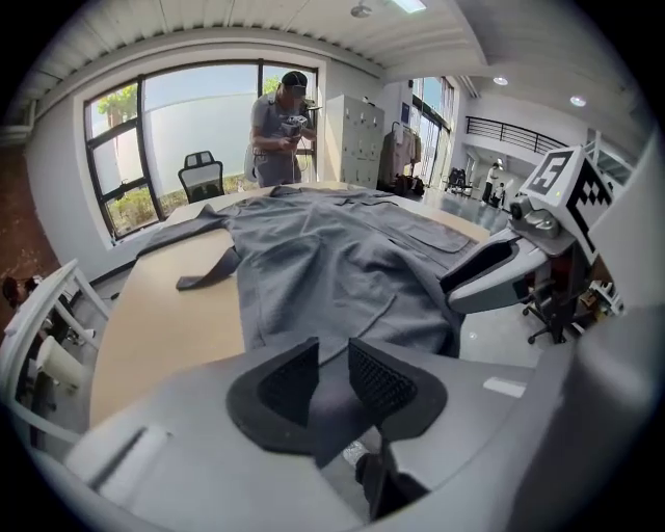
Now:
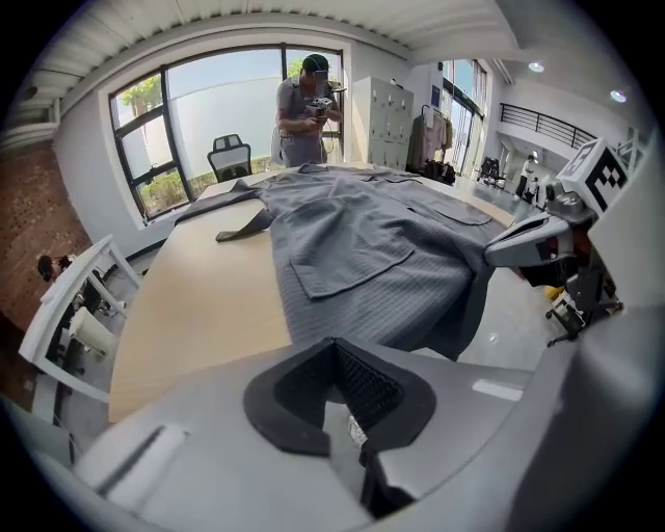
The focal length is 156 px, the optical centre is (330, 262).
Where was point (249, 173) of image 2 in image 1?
[221, 191]
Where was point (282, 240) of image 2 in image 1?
[249, 294]
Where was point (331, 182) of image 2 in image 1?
[305, 208]
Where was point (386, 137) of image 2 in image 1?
[358, 155]
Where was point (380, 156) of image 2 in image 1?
[353, 173]
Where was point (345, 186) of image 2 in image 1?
[320, 215]
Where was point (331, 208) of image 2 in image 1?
[306, 249]
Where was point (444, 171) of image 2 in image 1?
[413, 185]
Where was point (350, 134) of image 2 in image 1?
[323, 152]
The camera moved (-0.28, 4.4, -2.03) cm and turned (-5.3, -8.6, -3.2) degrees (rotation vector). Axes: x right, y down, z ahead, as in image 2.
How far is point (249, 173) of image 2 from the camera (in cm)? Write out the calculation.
Match in image 1: (221, 191)
Lens distortion: too large to triangulate
Depth by eye: about 163.6 cm
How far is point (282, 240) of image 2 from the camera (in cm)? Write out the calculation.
Match in image 1: (249, 294)
Lens distortion: small
With the camera's turn undone = (249, 294) rotated by (5.3, 8.6, 3.2) degrees = (276, 274)
Shift in y = 274 - 240 = 34 px
Pixels from centre = 274 - 262 = 12 px
Depth = (focal length * move down - pixels from centre * move ahead) / shift = (156 * 4.4 - 12 * (-2.03)) / 34 = (686.4 - (-24.36)) / 34 = 710.76 / 34 = 20.9 cm
